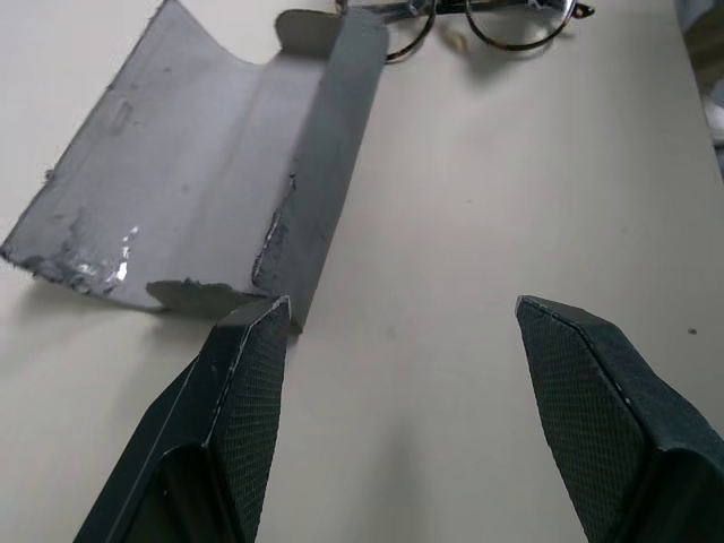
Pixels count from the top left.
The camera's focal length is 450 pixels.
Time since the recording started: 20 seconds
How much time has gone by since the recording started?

20 seconds

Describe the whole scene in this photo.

A worn grey case lies open on a pale, smooth surface, with a pair of glasses partly visible behind it. Two dark gripper fingers with textured inner faces reach in from the bottom of the view. A few small dark specks are scattered on the surface.

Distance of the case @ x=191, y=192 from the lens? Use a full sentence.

The distance between the camera and the case @ x=191, y=192 comes out to 21.0 cm.

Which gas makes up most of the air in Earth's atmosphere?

Nitrogen makes up most of the air in Earth's atmosphere.

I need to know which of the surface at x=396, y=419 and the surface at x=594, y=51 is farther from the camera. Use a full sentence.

Of the surface at x=396, y=419 and the surface at x=594, y=51, the camera is farther from the surface at x=594, y=51.

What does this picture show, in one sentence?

It shows a gripper's two dark fingers over a pale surface with a scuffed, open grey case and part of a pair of glasses.

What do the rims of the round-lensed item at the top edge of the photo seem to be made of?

They seem to be made of thin metal or plastic with a dark, mottled look.

